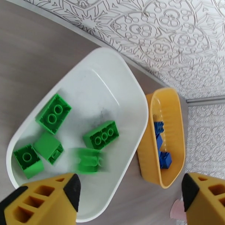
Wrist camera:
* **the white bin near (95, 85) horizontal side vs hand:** left
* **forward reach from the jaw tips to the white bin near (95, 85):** 8.1 inches
